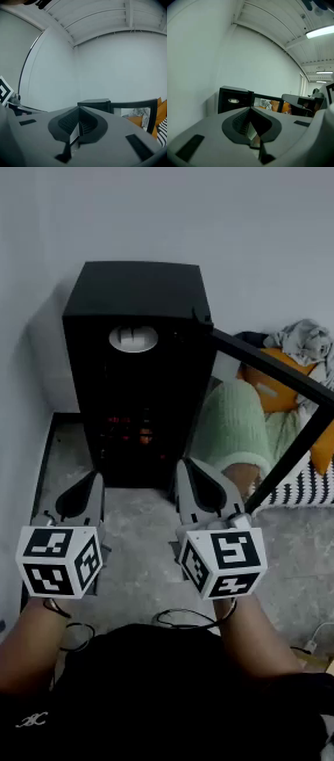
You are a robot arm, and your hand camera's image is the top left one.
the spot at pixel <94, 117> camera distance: 6.5 cm
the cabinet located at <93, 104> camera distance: 50.9 cm
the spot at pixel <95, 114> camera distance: 7.3 cm
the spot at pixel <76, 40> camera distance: 134.5 cm
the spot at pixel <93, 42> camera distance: 123.5 cm
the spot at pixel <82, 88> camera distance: 109.5 cm
